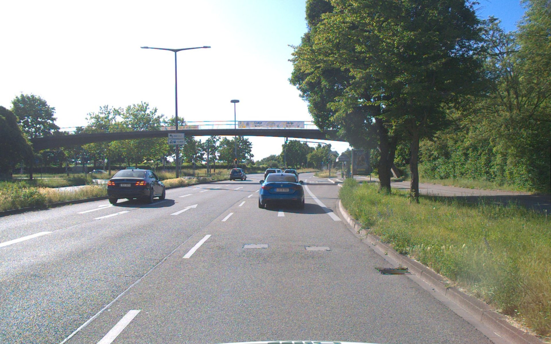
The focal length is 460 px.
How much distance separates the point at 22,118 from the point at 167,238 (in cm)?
5966

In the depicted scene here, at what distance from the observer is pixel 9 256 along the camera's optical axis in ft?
28.0

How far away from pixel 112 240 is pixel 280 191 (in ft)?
28.2

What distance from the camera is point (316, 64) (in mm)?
18305

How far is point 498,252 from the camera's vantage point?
7.39 m

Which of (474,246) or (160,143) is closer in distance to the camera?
(474,246)

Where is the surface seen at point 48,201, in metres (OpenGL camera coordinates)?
(-9.15, -1.22, -18.31)

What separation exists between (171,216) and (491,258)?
11.4 metres

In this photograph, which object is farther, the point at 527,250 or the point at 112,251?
the point at 112,251

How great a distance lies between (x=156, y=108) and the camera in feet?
222

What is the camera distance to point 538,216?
1235cm

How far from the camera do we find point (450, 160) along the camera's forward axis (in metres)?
35.6

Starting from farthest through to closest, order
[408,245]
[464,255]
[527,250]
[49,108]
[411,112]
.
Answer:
[49,108]
[411,112]
[408,245]
[527,250]
[464,255]

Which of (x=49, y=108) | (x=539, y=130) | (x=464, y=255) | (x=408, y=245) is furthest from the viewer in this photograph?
(x=49, y=108)

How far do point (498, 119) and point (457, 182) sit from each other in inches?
332

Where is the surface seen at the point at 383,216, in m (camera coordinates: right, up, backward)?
(3.11, -1.35, -13.96)

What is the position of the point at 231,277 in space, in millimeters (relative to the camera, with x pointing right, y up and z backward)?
(-719, -1537, -6916)

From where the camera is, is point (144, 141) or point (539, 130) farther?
point (144, 141)

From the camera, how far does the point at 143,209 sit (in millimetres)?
18770

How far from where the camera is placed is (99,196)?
23.7m

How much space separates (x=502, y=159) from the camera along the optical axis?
27845mm

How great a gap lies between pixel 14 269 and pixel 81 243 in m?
2.61

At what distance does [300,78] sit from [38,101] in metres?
51.1
